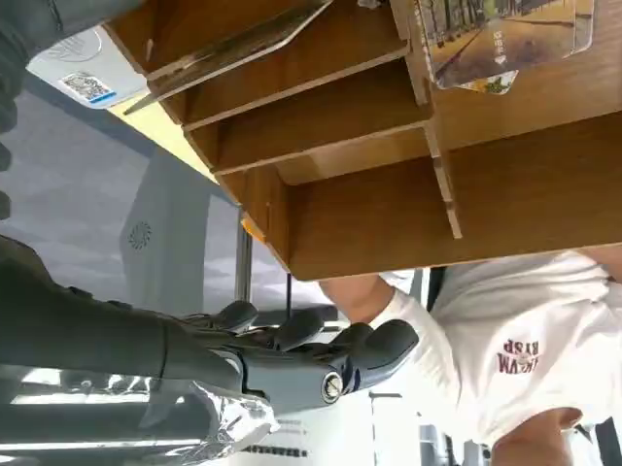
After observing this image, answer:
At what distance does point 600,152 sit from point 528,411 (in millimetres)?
730

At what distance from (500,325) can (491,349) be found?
4.7 cm

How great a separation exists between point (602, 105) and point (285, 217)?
0.548 feet

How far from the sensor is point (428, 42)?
0.183 m

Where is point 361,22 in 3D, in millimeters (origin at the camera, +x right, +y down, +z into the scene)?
(18, -77, 155)

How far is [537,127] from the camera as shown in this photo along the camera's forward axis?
21.1 centimetres

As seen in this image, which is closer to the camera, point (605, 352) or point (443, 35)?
point (443, 35)

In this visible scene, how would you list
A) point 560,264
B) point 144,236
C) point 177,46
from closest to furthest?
point 177,46
point 560,264
point 144,236

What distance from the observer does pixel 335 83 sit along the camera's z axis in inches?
7.18

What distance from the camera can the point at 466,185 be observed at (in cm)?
21.8

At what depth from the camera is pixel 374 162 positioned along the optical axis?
0.792 feet

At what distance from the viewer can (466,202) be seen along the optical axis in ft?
0.706

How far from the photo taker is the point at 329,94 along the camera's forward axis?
0.598 feet

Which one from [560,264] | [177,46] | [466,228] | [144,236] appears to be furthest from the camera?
[144,236]

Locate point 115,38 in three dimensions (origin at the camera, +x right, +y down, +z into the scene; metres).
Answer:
(-0.074, -0.073, 0.154)

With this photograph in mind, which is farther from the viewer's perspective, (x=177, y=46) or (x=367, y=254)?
(x=367, y=254)

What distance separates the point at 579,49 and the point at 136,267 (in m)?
1.307

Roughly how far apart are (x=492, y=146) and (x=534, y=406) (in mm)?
731

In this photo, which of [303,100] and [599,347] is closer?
[303,100]

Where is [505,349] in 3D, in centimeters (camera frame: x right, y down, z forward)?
(35.0, 21.0, 77.1)

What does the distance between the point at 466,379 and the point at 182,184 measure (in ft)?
3.334

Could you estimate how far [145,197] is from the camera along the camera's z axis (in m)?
1.352

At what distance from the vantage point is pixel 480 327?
78.9cm
